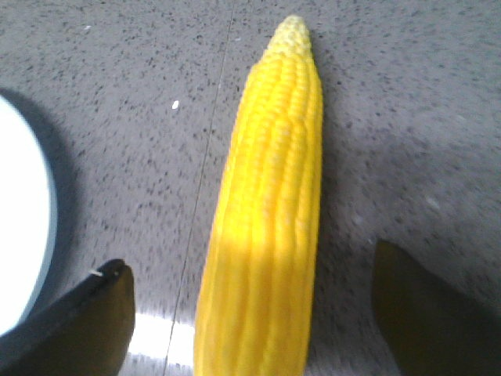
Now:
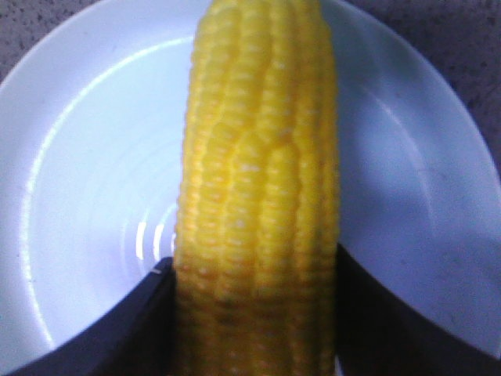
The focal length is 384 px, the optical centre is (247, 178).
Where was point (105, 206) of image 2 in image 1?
out of view
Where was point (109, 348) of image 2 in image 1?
on the gripper
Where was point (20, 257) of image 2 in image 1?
out of view
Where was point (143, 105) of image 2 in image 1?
out of view
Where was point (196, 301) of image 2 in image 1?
moved
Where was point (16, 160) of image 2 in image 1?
out of view
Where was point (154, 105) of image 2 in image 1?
out of view
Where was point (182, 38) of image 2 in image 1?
out of view
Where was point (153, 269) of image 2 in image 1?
on the gripper
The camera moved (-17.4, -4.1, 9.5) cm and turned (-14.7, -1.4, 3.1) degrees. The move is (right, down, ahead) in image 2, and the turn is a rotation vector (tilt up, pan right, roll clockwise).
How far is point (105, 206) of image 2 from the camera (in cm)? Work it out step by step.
In image 1: out of view, so can't triangulate
Depth ≈ 14.9 cm
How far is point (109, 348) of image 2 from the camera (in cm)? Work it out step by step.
In image 1: it moves with the camera, so can't triangulate
Depth ≈ 7.0 cm
